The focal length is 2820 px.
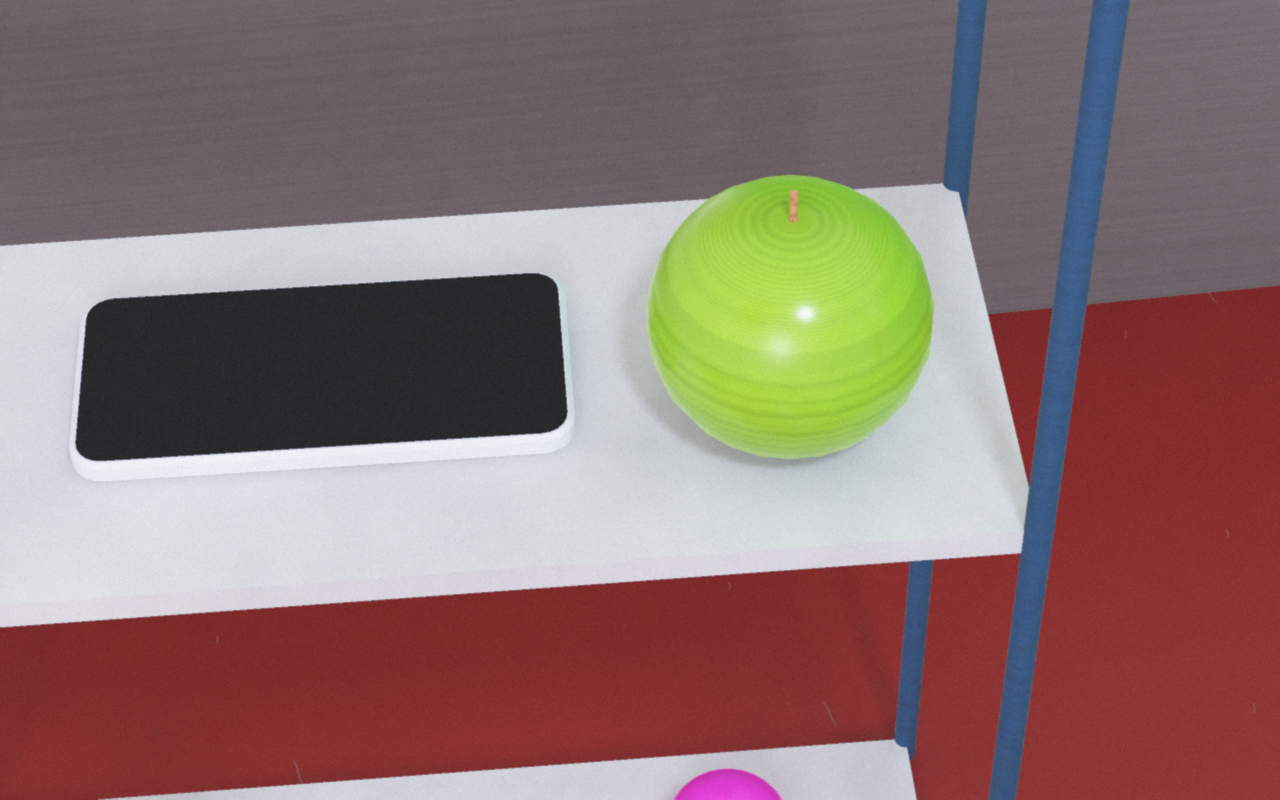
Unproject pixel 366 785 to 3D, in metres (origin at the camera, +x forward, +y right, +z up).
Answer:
(1.131, -0.110, -0.155)

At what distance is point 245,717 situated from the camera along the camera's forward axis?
3.831ft

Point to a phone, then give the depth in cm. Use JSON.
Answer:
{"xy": [322, 376], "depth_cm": 85.5}

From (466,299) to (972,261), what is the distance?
0.162 meters

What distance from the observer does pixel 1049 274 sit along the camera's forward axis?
4.297ft

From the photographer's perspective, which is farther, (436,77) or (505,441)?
(436,77)

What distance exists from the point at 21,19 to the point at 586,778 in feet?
1.246

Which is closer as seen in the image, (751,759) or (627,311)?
(627,311)

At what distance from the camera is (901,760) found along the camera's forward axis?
1136 mm

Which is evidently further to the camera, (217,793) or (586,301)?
(217,793)

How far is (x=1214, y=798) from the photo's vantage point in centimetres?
113.3

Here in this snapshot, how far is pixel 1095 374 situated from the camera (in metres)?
1.296

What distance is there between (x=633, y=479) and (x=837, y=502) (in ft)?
0.199

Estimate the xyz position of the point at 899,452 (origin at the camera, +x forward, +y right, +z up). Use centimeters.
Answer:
(84.1, 7.7, -1.6)

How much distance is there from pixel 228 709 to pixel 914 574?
0.302 m

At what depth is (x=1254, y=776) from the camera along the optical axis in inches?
44.89

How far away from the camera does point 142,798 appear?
1128mm

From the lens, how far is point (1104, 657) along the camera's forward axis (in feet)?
3.881
